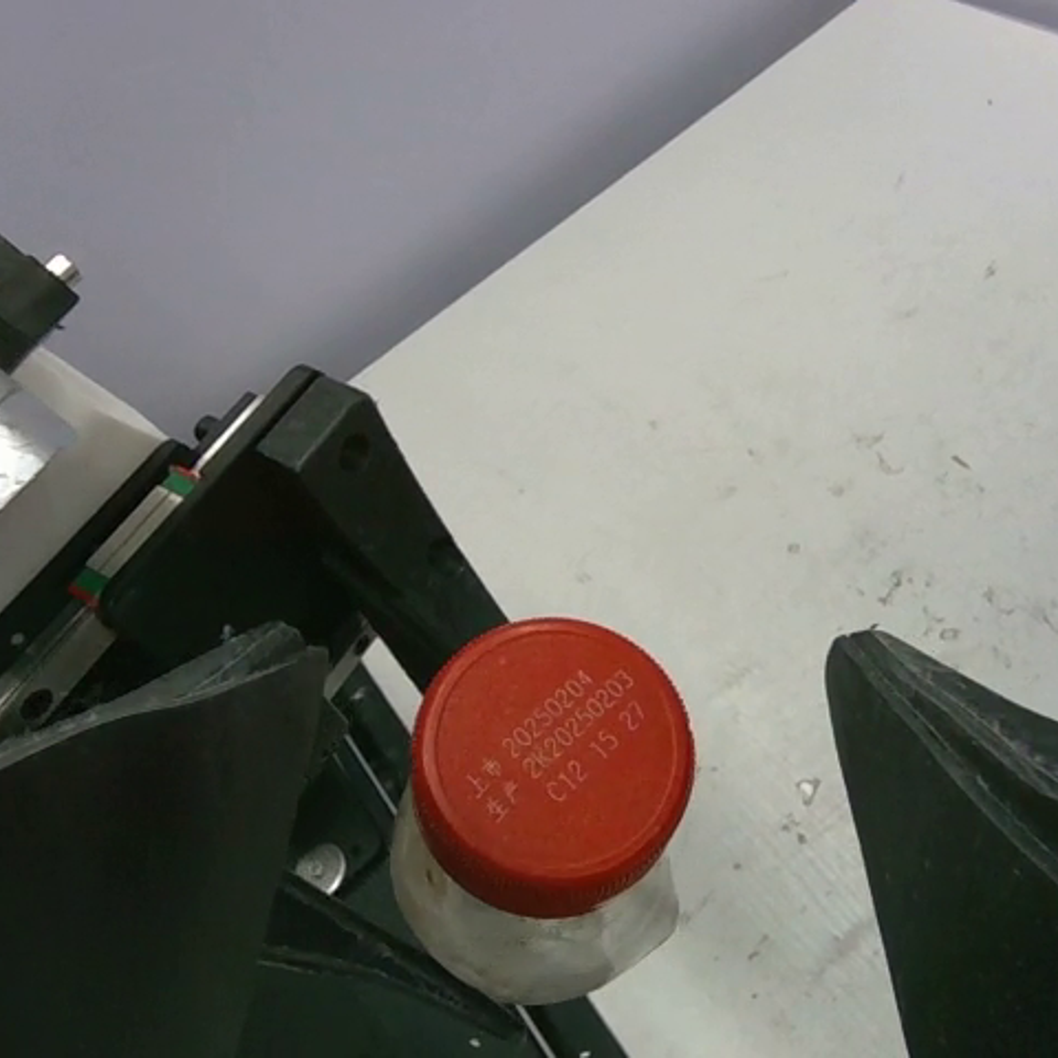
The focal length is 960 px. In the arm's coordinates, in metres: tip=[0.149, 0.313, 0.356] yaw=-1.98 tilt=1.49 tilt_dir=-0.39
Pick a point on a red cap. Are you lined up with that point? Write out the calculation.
Red cap: pixel (554, 743)
Going straight down, the gripper lands at: (571, 644)
Offset right in the picture ≈ -0.001 m
Offset up in the picture ≈ -0.017 m
Picture right, in the arm's axes = (cos(yaw), sin(yaw)) = (cos(-1.98), sin(-1.98)) = (-0.398, -0.917)
Picture up, in the arm's axes = (-sin(yaw), cos(yaw)) = (0.917, -0.398)
Move = offset right × picture right + offset up × picture up = -0.001 × (-0.398, -0.917) + (-0.017) × (0.917, -0.398) = (-0.015, 0.008) m
Goal = tip + move = (0.149, 0.313) + (-0.015, 0.008) = (0.134, 0.321) m
Distance to move = √((-0.015)² + 0.008²) = 0.017 m
Lined up (within 0.02 m)? 0.017 < 0.02, so yes
